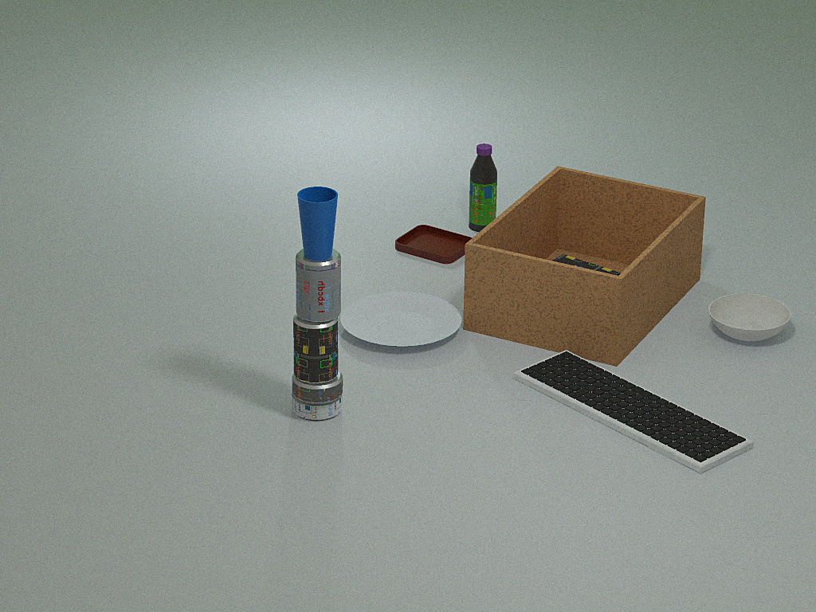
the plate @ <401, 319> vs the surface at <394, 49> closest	The plate @ <401, 319>
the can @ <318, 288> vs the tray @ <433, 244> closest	The can
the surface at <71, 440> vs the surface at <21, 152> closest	The surface at <71, 440>
